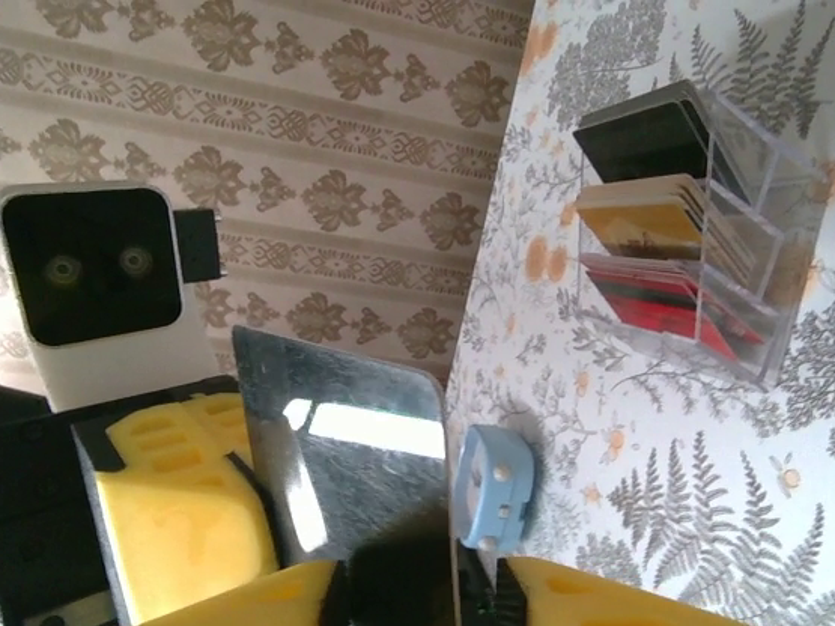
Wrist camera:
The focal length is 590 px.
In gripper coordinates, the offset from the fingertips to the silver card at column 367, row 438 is 0.8 centimetres left, 2.9 centimetres up and 0.2 centimetres back.
